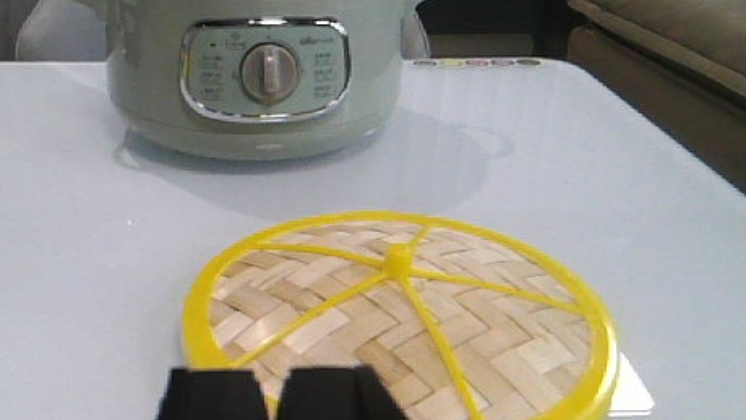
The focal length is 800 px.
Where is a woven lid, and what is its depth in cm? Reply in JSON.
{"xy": [490, 344], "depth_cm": 37.1}
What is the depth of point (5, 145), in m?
0.661
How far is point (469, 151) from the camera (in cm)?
66.0
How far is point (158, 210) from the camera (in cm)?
56.0
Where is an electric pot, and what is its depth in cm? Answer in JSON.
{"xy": [253, 18], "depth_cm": 54.9}
